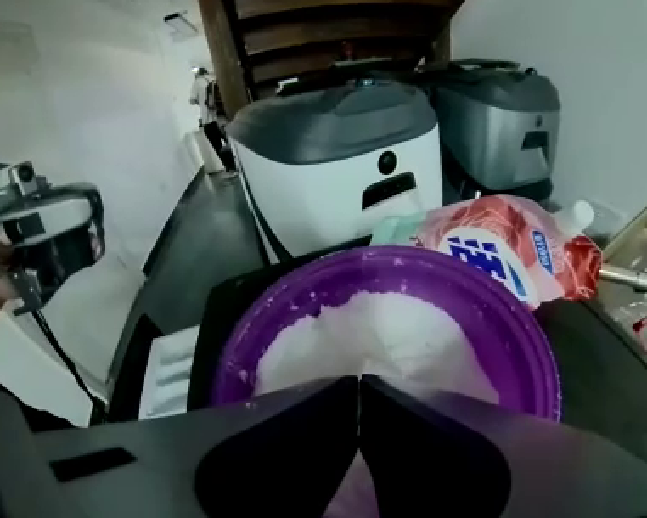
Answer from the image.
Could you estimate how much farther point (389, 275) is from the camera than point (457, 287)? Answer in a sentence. The gap is 2.9 cm.
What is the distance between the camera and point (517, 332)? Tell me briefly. Somewhere near 11.2 cm.
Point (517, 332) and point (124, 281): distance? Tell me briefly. About 240.5 cm, straight-line.
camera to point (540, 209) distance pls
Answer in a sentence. That's 16.7 cm.
